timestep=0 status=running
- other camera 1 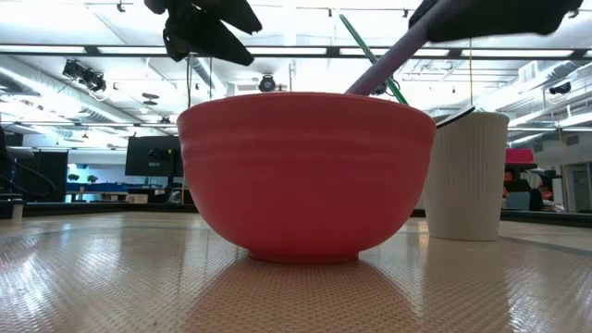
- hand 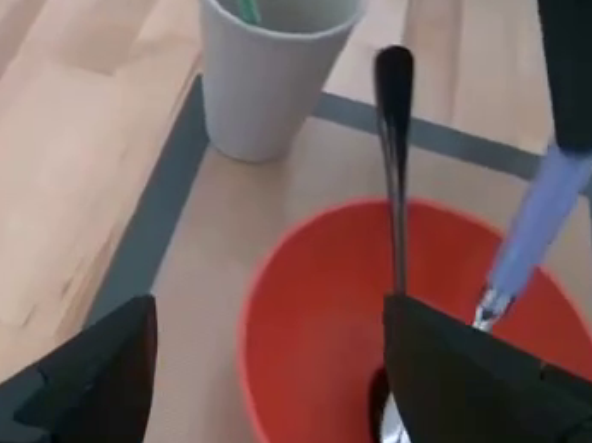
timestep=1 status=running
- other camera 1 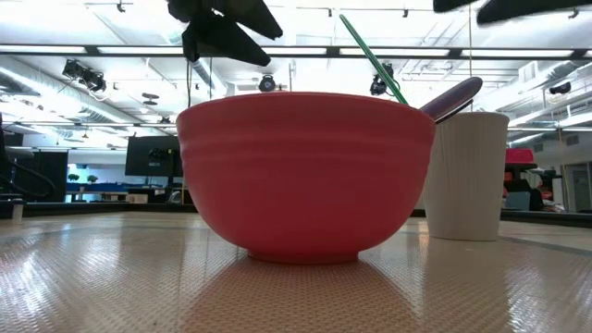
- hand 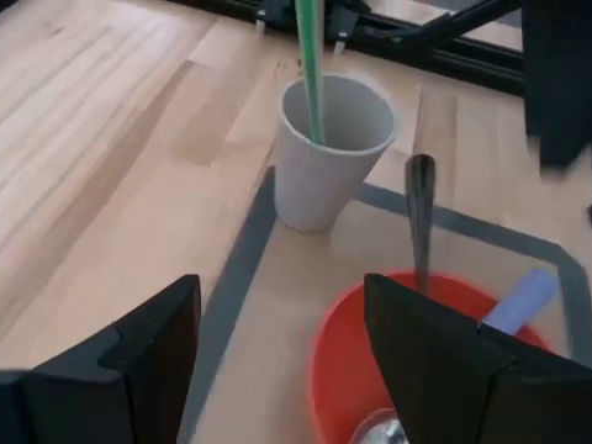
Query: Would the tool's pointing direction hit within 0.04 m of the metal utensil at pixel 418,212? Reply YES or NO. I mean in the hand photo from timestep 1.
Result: NO
